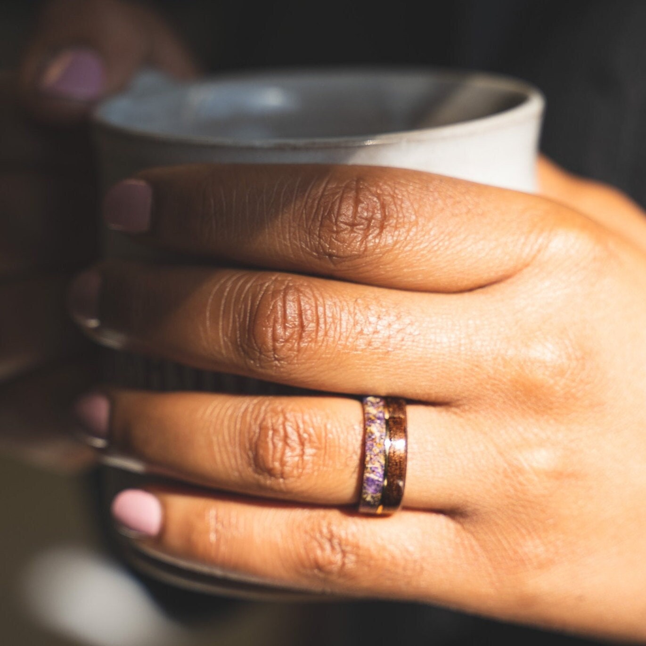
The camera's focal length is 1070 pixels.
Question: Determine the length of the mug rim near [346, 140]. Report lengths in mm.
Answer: Looks like 87 millimeters.

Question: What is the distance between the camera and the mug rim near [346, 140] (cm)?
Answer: 19.5 centimeters from the camera.

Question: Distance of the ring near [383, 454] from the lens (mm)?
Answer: Approximately 196 millimeters.

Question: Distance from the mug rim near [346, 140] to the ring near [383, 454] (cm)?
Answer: 5.8 centimeters or so.

